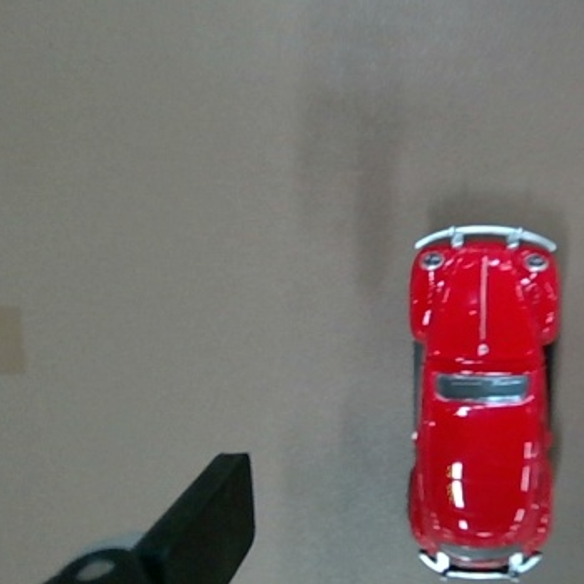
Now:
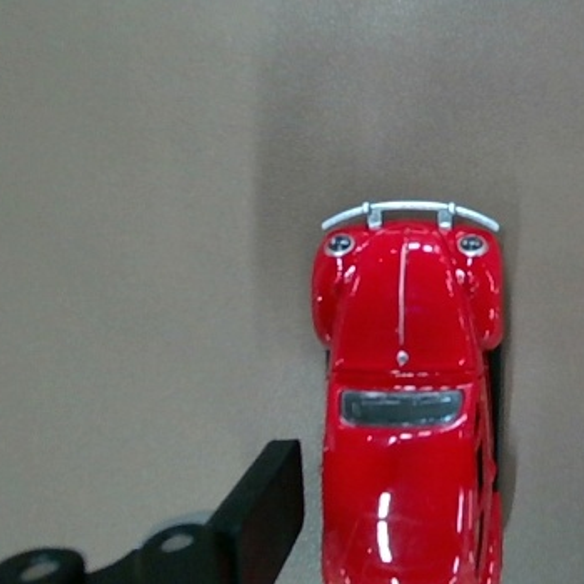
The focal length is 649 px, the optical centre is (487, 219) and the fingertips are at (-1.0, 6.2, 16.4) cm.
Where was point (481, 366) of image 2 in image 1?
[542, 357]
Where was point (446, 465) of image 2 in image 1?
[516, 433]
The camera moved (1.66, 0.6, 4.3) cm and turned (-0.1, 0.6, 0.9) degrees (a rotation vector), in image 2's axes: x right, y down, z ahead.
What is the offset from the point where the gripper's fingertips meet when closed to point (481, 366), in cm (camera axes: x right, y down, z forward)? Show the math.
Same point in image 1: (542, 357)
Lens distortion: small
Corrected for the turn = (542, 357) rotated by (0.1, -0.6, -0.9) degrees = (537, 355)
Shift in x = 537 - 481 = 56 px
Pixels from centre = 537 - 487 = 50 px
Depth = (focal length * move right - pixels from centre * move ahead) / shift = (649 * 1.66 - 50 * 4.3) / 56 = (1077.34 - 215) / 56 = 862.34 / 56 = 15.4 cm
Right of the camera = (x - centre x) * depth / focal length = (481 - 487) * 15.4 / 649 = -0.1 cm
Down from the camera = (y - centre y) * depth / focal length = (366 - 219) * 15.4 / 649 = 3.5 cm
Offset = (right, down, depth) - fingertips = (-0.1, 3.5, 15.4) - (-1.0, 6.2, 16.4) = (0.9, -2.7, -1.0) cm
Between the fingers? no
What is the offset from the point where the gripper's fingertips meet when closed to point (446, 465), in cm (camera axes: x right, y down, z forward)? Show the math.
Same point in image 1: (516, 433)
Lens distortion: small
Corrected for the turn = (516, 433) rotated by (0.1, -0.6, -0.9) degrees = (513, 431)
Shift in x = 513 - 446 = 67 px
Pixels from centre = 513 - 487 = 26 px
Depth = (focal length * move right - pixels from centre * move ahead) / shift = (649 * 1.66 - 26 * 4.3) / 67 = (1077.34 - 111.8) / 67 = 965.54 / 67 = 14.4 cm
Right of the camera = (x - centre x) * depth / focal length = (446 - 487) * 14.4 / 649 = -0.9 cm
Down from the camera = (y - centre y) * depth / focal length = (465 - 219) * 14.4 / 649 = 5.5 cm
Offset = (right, down, depth) - fingertips = (-0.9, 5.5, 14.4) - (-1.0, 6.2, 16.4) = (0.1, -0.7, -2.0) cm
Between the fingers? yes
